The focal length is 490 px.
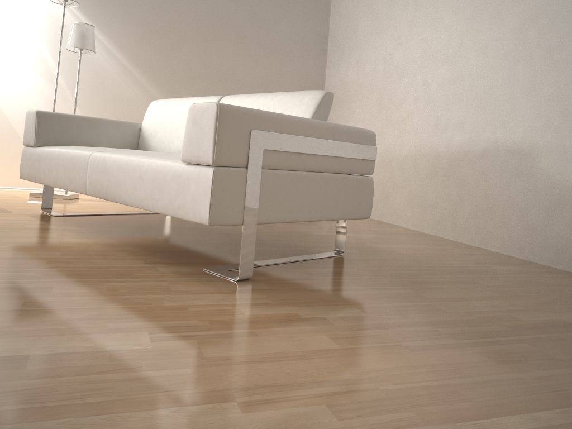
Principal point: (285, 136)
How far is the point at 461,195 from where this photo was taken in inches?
119

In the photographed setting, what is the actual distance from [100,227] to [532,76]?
7.80ft

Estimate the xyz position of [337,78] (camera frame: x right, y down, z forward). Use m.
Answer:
(0.50, -0.56, 4.78)

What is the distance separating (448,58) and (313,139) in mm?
1779

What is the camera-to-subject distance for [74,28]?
361 cm

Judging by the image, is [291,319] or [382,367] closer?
[382,367]

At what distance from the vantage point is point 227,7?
469 cm

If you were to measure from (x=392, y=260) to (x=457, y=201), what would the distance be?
102 centimetres

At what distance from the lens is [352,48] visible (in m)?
4.54

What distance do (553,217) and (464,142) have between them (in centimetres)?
76

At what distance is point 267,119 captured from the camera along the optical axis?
66.4 inches

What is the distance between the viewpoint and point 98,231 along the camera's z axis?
2.34 meters

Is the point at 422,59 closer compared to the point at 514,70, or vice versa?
the point at 514,70

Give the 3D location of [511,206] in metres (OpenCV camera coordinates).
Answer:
(1.22, 0.38, 2.64)

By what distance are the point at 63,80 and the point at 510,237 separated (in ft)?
11.8

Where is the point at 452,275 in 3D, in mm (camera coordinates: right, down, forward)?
(680, 566, 1995)

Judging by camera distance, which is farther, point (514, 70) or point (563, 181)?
point (514, 70)

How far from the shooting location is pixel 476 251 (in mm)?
2684

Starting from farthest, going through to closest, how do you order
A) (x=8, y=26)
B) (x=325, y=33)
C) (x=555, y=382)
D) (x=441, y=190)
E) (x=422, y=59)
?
(x=325, y=33), (x=8, y=26), (x=422, y=59), (x=441, y=190), (x=555, y=382)

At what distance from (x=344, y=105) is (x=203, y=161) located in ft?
10.3

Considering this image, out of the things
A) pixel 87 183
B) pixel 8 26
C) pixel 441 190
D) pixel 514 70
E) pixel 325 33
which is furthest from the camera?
pixel 325 33

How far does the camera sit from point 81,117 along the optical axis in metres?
2.83

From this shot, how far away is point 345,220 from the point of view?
7.40 feet
